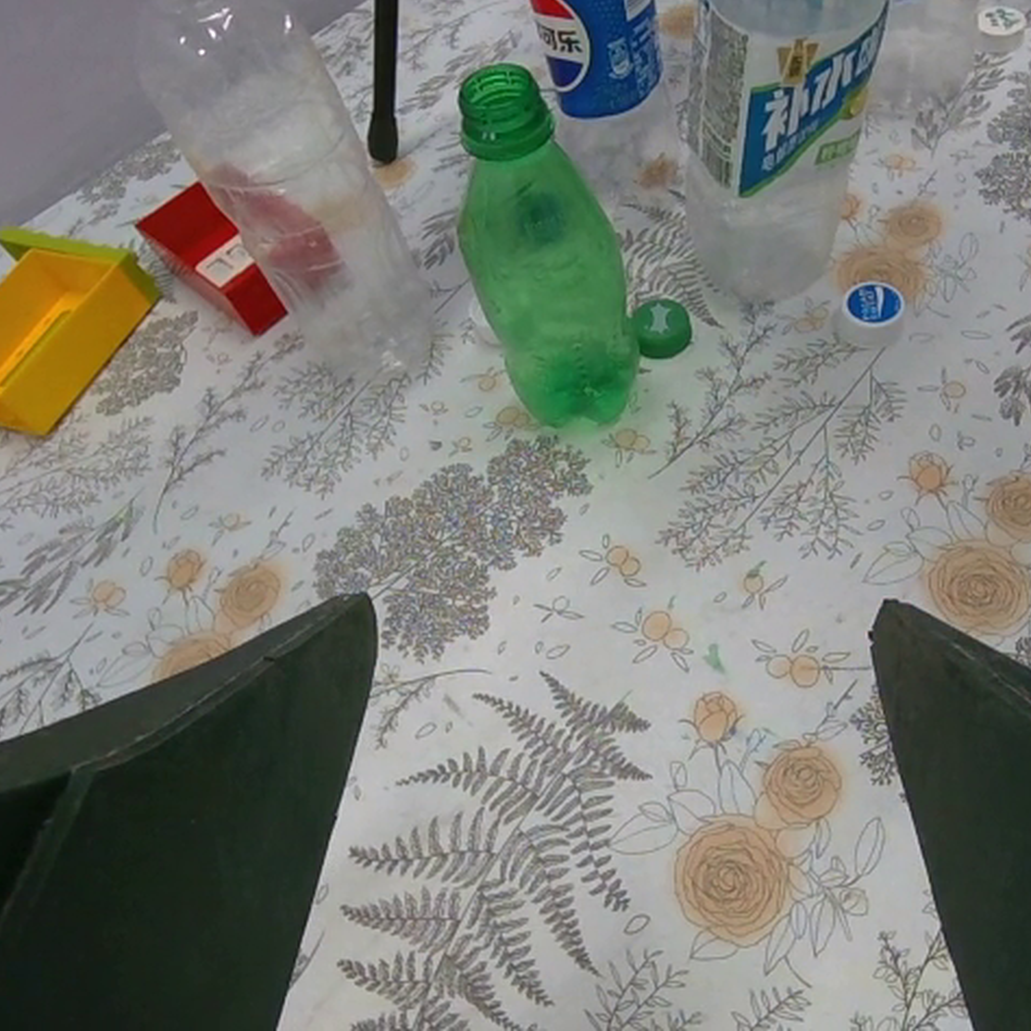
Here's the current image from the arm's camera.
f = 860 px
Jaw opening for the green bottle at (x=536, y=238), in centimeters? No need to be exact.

Approximately 5 cm.

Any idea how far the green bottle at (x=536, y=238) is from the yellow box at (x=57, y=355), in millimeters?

Estimated: 298 mm.

